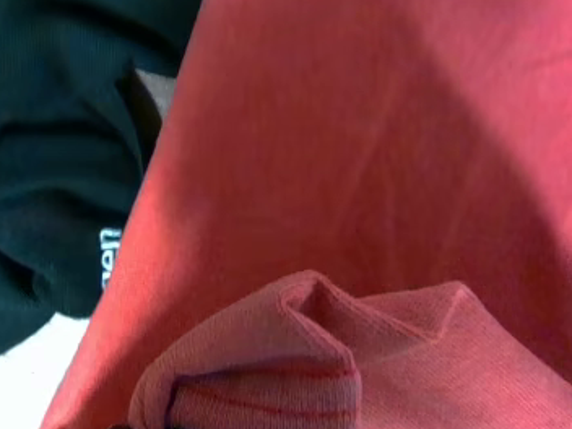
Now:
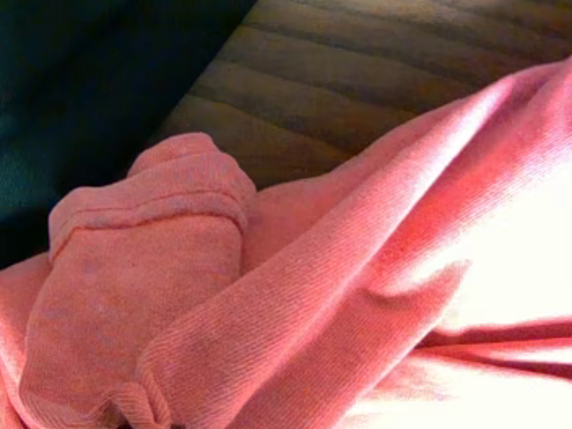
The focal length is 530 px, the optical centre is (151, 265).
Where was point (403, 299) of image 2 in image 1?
out of view
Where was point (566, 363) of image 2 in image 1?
out of view
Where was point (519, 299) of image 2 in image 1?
out of view
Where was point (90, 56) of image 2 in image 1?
out of view
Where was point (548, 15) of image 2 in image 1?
out of view
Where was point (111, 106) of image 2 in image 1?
out of view
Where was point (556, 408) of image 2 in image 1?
out of view
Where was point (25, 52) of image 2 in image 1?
out of view
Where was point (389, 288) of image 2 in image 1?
out of view
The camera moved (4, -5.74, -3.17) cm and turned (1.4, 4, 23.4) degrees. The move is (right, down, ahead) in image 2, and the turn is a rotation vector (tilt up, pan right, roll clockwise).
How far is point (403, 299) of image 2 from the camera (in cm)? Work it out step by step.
Same point in image 1: out of view, so can't triangulate
Depth by eye ≈ 17.5 cm
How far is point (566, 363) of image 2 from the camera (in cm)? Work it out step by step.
Same point in image 1: out of view, so can't triangulate
Depth by eye ≈ 21.5 cm
